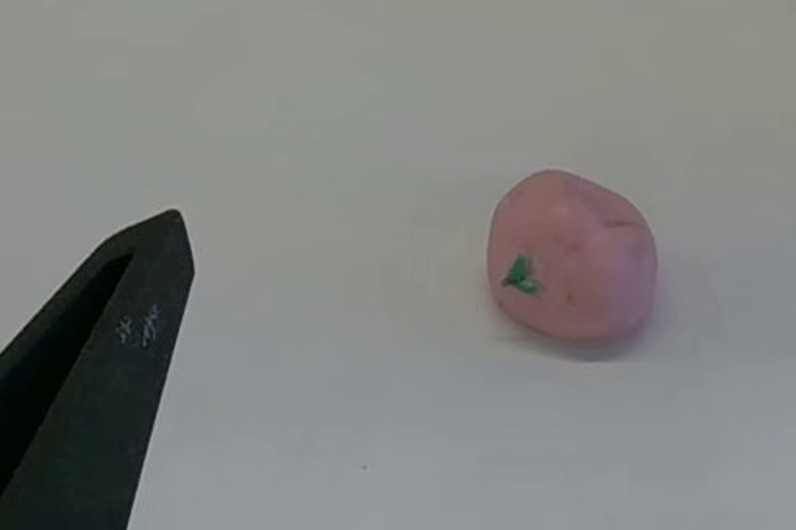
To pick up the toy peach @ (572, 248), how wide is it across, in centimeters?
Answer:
5.6 centimeters, roughly.
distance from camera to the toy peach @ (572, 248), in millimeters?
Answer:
Depth: 315 millimeters.
